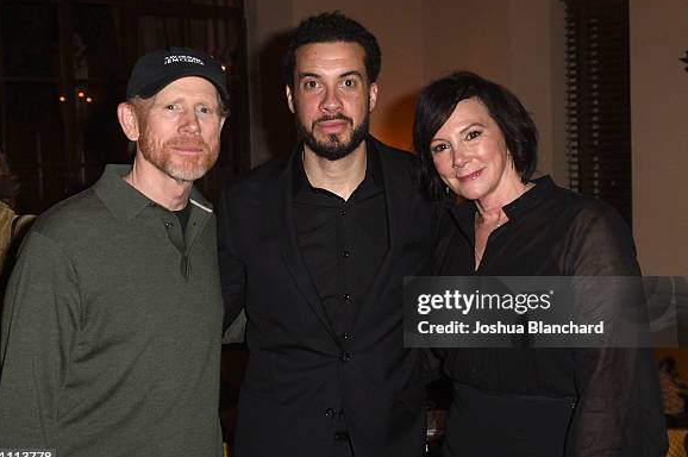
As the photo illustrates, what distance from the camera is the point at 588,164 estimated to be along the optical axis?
15.1ft

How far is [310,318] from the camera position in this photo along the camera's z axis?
2.01 metres

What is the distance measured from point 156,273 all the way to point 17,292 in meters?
0.28

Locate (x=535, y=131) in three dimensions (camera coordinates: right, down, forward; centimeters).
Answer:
(47, -24, 197)

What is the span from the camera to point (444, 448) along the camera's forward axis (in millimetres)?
1959

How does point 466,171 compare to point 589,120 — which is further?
point 589,120

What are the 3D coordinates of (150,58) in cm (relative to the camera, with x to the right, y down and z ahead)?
(-44, -38, 182)

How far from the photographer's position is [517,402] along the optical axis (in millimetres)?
1777

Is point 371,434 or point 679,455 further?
point 679,455

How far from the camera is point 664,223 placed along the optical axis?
3.86 m

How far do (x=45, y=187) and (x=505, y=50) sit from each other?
9.55ft

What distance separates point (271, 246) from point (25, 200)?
3393mm

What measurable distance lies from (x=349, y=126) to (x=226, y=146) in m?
3.53

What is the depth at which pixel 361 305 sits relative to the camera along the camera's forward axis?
202 cm

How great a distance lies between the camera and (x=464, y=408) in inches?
74.5

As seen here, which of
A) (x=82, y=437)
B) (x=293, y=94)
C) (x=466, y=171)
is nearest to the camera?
(x=82, y=437)

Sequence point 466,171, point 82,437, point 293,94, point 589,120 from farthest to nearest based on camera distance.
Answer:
point 589,120, point 293,94, point 466,171, point 82,437

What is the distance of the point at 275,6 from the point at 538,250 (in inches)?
152

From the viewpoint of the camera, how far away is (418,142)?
80.2 inches

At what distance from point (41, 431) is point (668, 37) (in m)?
3.30

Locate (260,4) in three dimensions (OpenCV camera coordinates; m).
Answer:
(-0.56, -1.49, 5.35)

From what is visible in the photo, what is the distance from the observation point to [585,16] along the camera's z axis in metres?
4.55

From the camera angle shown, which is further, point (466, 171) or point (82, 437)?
point (466, 171)
